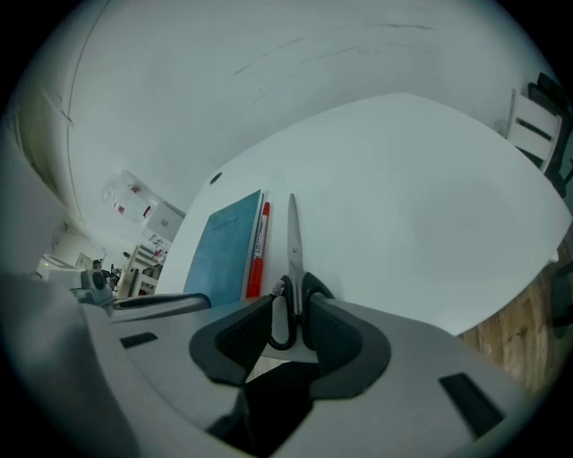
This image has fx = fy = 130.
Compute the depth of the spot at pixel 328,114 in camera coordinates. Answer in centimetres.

34.9 centimetres

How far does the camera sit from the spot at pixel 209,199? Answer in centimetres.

38.0 centimetres

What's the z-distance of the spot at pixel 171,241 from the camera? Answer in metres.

0.976 metres

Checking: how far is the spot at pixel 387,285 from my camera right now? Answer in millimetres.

89 millimetres

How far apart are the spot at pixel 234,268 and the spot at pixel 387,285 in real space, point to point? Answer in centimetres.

15.9 centimetres

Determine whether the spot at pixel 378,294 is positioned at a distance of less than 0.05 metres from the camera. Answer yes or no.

no

